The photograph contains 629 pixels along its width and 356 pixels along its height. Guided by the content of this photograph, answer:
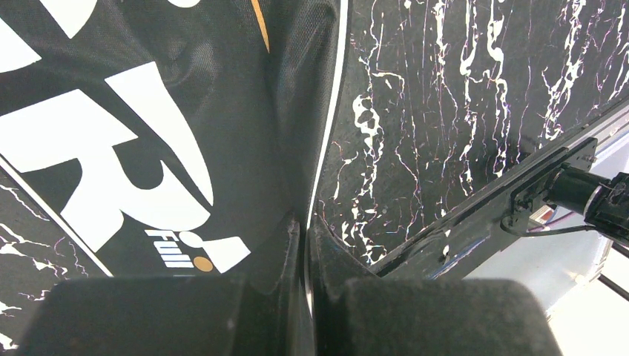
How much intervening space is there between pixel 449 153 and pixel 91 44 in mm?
342

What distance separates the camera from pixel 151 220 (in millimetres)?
229

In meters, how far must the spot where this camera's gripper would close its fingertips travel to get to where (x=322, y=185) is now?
0.151

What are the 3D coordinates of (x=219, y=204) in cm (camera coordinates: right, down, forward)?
(-6.8, 1.7, 24.4)

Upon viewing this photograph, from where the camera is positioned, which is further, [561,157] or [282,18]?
[561,157]

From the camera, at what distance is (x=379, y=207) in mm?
346

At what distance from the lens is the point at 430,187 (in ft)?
1.223

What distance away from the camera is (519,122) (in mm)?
406

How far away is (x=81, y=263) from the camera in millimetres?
224

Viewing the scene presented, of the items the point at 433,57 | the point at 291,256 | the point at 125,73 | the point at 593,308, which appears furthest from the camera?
the point at 593,308

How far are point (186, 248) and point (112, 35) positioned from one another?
0.152 m

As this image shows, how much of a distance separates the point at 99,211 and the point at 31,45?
0.338ft

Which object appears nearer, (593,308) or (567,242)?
(567,242)

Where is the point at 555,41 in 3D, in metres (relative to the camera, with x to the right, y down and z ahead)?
(0.292, -0.165, 0.374)

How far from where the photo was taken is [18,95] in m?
0.171

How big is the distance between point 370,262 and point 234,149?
0.743 feet

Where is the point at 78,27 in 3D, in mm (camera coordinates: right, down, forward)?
(-123, -82, 170)

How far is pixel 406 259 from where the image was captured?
41.6 cm

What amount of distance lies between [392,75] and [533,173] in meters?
0.333

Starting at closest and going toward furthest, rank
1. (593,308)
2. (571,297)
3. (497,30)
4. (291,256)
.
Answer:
1. (291,256)
2. (497,30)
3. (571,297)
4. (593,308)

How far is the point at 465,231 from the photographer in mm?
453

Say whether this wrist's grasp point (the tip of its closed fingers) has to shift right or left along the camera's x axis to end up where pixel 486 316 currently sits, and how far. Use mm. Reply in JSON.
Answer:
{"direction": "right", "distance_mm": 20}

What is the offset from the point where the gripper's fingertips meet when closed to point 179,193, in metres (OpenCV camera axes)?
(-0.090, -0.009, 0.080)

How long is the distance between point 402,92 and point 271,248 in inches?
9.66

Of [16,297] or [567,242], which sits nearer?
[16,297]

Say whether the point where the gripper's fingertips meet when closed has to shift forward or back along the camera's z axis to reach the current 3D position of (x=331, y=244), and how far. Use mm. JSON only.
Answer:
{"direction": "back", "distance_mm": 47}

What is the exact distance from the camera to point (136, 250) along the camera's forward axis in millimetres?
234
